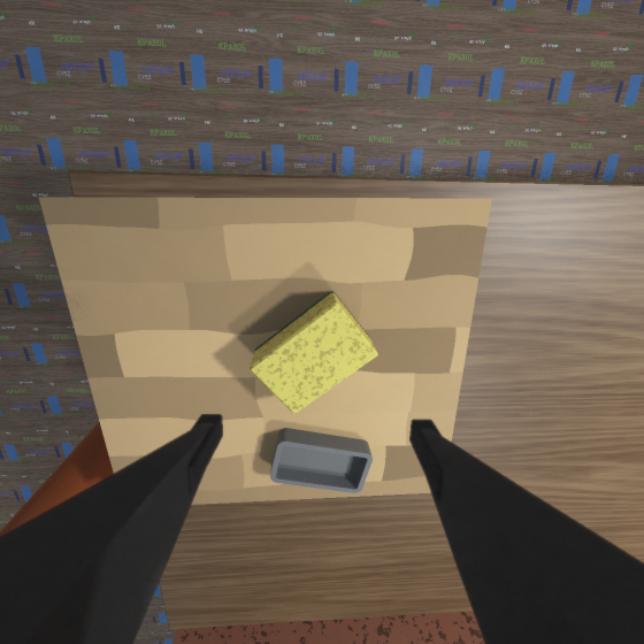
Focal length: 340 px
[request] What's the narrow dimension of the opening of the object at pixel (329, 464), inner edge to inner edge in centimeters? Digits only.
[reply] 4.5
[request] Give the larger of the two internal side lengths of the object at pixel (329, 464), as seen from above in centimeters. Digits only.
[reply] 9.3
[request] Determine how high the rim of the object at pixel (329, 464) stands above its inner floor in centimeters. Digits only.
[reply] 1.6
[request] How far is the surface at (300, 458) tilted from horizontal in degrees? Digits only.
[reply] 0
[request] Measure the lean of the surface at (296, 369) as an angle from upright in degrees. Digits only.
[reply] 90
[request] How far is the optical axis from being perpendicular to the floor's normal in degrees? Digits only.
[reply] 69
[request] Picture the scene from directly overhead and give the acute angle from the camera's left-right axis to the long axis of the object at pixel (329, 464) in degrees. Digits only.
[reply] 13
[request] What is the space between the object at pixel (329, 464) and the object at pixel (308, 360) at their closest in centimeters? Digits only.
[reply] 4.7
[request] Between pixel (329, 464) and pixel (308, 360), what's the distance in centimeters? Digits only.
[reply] 15.5
